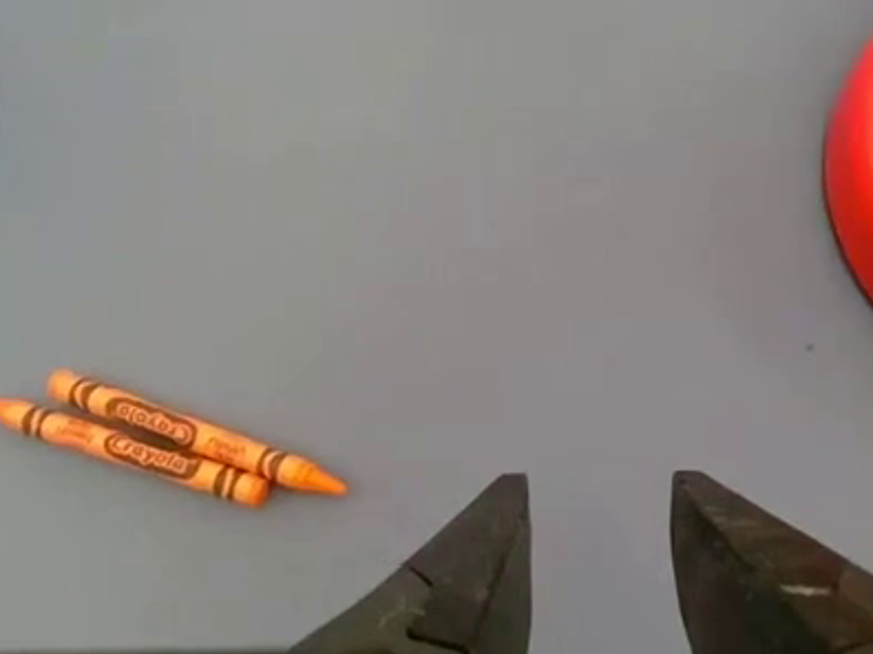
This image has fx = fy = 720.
The orange crayon at 43,423 on the left side of the tool? Answer in JSON.
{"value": true}
How far does the arm still need to advance before the fingertips are even with the orange crayon at 43,423, in cm? Answer in JSON.
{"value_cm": 8.9}
